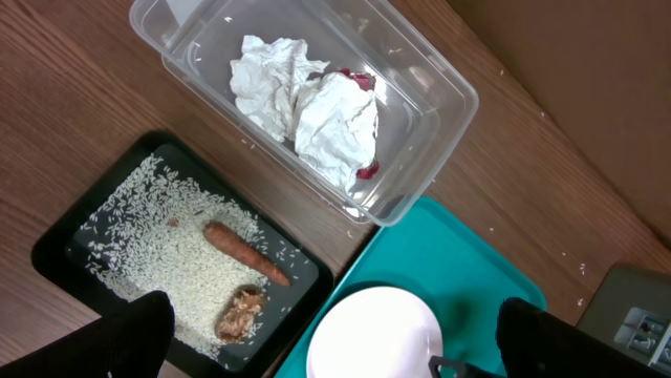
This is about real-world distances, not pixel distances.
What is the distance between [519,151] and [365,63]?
27.1 centimetres

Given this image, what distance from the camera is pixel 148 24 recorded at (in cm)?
30.8

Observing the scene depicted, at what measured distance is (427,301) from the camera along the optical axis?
1.561 ft

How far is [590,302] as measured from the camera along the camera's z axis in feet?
1.808

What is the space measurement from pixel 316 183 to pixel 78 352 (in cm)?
37.3

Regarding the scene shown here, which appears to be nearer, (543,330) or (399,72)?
(543,330)

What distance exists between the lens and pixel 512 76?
0.507 meters

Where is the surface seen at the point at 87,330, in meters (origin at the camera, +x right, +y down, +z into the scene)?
(-0.051, 0.028, 0.068)

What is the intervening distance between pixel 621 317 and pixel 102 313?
69.3cm

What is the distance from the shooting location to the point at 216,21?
397mm

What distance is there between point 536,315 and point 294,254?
367 mm

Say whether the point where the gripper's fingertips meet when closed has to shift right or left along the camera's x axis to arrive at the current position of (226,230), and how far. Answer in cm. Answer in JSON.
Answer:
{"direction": "left", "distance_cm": 12.6}

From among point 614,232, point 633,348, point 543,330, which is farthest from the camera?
point 614,232

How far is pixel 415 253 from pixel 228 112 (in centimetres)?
30.5

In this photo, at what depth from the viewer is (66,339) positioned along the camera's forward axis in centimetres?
6.5

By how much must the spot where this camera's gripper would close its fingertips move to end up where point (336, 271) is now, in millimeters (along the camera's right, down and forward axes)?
(-1, 71, 349)

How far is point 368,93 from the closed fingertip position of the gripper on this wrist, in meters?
0.340

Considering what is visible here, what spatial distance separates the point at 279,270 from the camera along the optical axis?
413mm

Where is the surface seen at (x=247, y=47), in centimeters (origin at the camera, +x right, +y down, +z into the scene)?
(-10.3, -16.4, 39.1)

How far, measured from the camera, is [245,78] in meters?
0.392

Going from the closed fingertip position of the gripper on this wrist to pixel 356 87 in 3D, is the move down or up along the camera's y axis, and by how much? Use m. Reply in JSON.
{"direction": "up", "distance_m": 0.152}

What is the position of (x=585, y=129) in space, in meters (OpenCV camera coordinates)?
(0.367, -0.090, 0.498)

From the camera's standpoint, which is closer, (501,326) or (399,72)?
(501,326)

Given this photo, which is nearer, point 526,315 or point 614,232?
point 526,315

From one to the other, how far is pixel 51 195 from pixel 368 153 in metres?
0.348

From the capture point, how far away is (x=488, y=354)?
0.503 metres

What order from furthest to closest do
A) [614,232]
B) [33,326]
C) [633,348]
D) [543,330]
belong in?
[614,232] → [633,348] → [33,326] → [543,330]
